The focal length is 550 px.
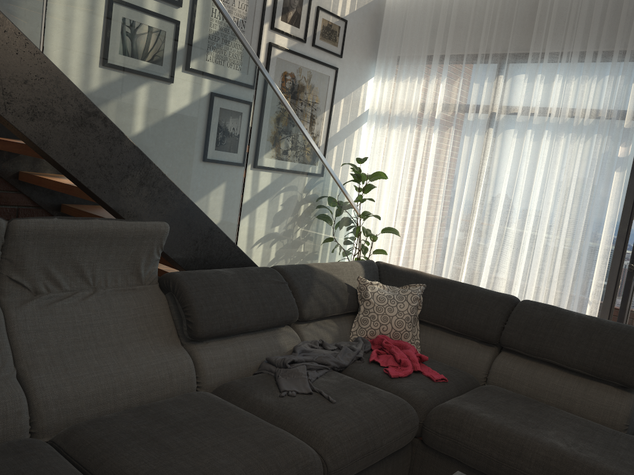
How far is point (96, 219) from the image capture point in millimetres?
2067

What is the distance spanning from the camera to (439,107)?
4818 mm

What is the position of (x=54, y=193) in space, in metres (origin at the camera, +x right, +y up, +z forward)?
(-1.55, 0.26, 3.25)

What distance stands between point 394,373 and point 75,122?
1.70 metres

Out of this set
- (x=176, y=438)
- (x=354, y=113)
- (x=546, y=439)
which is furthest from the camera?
(x=354, y=113)

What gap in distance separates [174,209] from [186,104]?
476 mm

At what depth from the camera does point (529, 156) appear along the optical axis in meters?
4.33

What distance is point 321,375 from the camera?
238 centimetres

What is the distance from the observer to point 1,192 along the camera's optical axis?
3.05 m

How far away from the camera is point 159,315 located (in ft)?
7.40

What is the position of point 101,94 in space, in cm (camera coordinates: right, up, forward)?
(-86, 57, 218)

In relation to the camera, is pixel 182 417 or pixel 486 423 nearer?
pixel 182 417

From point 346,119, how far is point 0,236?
3.81 metres

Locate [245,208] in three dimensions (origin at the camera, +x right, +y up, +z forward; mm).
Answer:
(-375, 151, 2878)

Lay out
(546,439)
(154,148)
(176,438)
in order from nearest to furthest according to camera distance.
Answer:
(176,438) < (546,439) < (154,148)

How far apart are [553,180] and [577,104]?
0.59 m

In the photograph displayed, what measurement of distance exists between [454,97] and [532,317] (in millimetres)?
2608

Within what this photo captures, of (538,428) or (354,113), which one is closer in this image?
(538,428)

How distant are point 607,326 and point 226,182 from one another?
198 cm

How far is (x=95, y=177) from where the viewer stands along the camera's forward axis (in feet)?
7.14

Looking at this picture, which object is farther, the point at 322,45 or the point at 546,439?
the point at 322,45

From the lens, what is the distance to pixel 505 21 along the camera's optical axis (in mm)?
4520

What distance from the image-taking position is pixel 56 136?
2.03 metres
